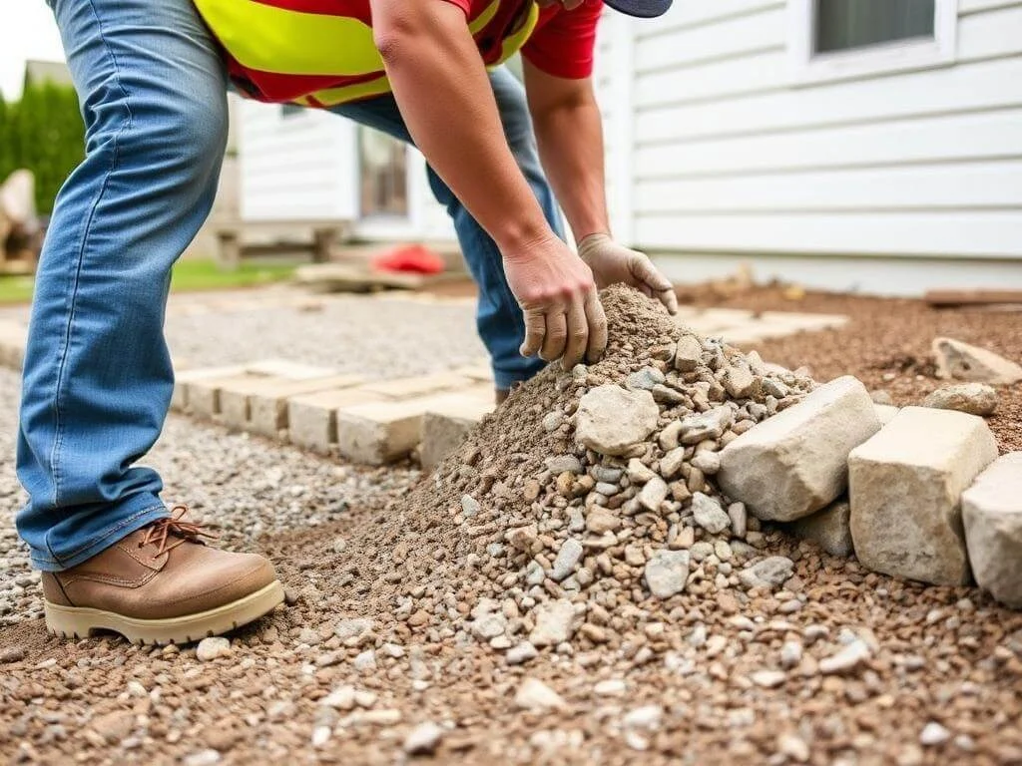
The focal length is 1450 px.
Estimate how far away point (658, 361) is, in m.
1.95
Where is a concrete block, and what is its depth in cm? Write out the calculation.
Pixel: (918, 493)
Endpoints: (897, 576), (938, 411)
Size in pixels = √((938 - 897)² + (576 - 411)²) = 170 px
True size ≈ 20.0 cm
Distance = focal length × true size / size in pixels = 1450 × 20.0 / 170 = 170.6 cm
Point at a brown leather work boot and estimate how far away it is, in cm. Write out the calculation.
Pixel: (162, 587)
Endpoints: (45, 597), (275, 579)
Size in pixels = √((275 - 45)² + (597 - 579)²) = 231 px
True size ≈ 29.1 cm
Distance = focal length × true size / size in pixels = 1450 × 29.1 / 231 = 182.7 cm
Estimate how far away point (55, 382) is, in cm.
178.4
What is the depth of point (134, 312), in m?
1.82
